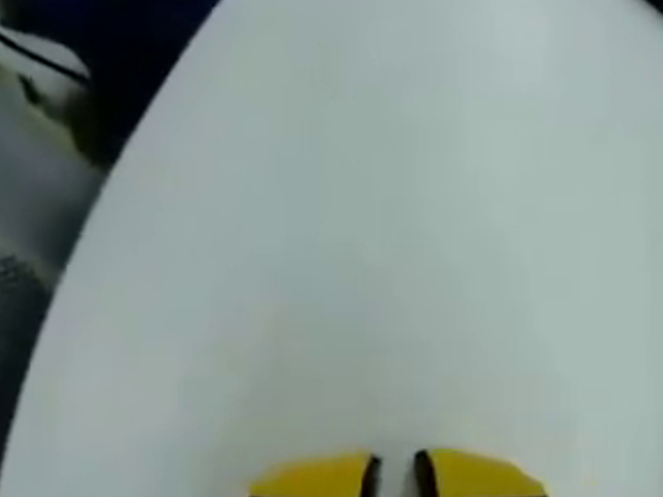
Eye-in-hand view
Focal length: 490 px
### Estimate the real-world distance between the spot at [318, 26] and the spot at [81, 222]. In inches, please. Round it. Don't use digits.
Six inches

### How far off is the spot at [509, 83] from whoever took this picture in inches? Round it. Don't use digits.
Seven inches

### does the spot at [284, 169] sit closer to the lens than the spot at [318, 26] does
Yes

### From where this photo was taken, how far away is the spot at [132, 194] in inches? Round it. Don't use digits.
Seven inches

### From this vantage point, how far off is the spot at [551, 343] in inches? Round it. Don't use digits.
Five inches

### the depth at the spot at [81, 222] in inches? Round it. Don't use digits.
Seven inches

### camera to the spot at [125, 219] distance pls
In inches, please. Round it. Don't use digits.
Seven inches

